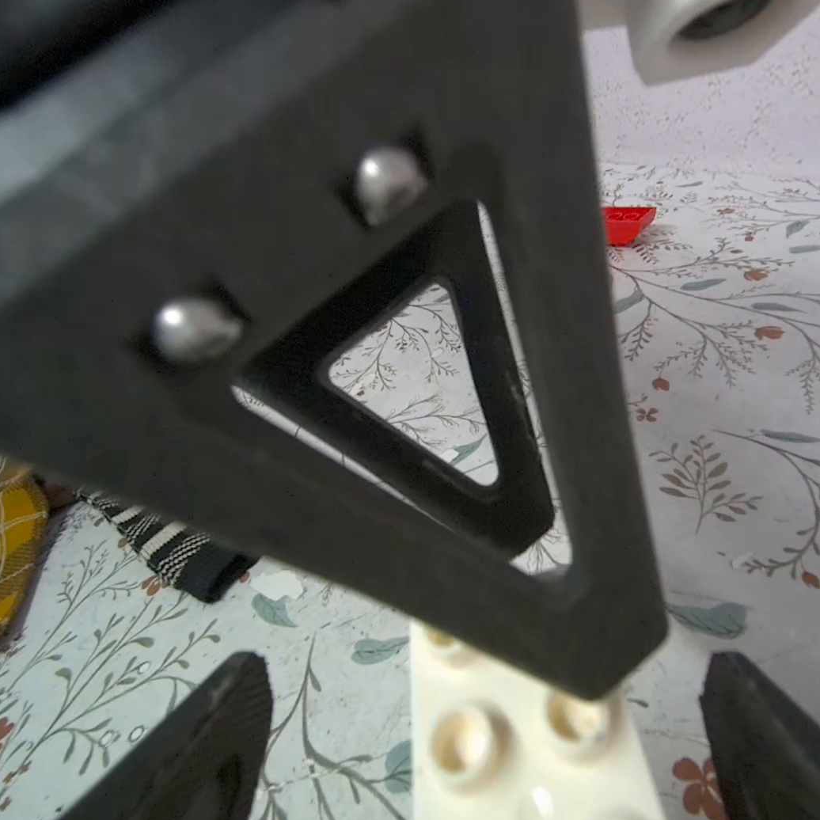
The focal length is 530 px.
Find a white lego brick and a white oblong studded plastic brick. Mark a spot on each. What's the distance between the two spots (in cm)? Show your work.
White lego brick: at (530, 773), depth ~ 7.2 cm
White oblong studded plastic brick: at (468, 743), depth ~ 7.6 cm
Offset across the image ~ 0.9 cm
Depth offset = 7.6 - 7.2 = 0.4 cm
Total distance = sqrt(offset across the image**2 + depth offset**2) = sqrt(0.9**2 + 0.4**2) = 1.0 cm
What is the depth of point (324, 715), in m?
0.192
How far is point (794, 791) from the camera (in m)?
0.070
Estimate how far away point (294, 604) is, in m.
0.236
